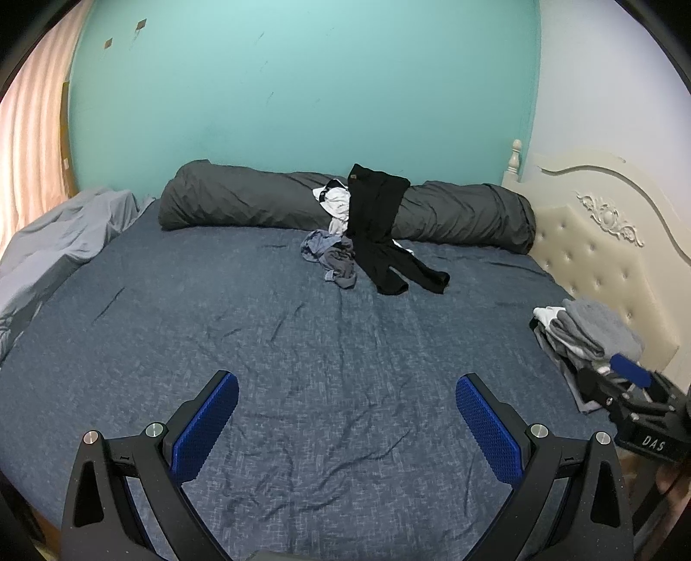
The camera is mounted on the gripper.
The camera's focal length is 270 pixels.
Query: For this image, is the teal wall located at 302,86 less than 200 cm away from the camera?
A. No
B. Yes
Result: B
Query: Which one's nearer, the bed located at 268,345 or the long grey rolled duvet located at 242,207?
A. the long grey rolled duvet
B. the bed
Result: B
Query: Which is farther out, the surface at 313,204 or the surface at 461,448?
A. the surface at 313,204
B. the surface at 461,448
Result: A
